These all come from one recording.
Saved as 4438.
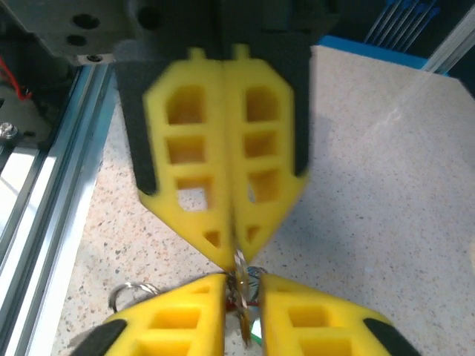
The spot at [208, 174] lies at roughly 3.2 in from the camera.
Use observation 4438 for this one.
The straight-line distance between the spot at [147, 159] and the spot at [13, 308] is 8.6 in.
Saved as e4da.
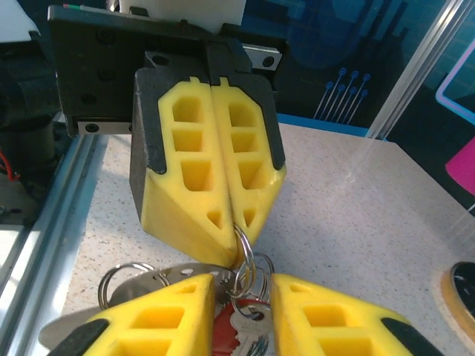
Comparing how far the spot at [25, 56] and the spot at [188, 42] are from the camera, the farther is the spot at [25, 56].
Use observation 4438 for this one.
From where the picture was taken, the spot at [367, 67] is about 22.9 in away.
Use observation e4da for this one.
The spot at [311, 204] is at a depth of 18.5 in.
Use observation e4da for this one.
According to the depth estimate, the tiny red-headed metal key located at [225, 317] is 3.9 in from the camera.
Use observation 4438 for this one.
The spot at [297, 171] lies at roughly 3.4 in from the camera.
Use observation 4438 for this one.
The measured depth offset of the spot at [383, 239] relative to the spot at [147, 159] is 10.2 in.
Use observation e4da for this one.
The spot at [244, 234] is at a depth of 3.7 in.
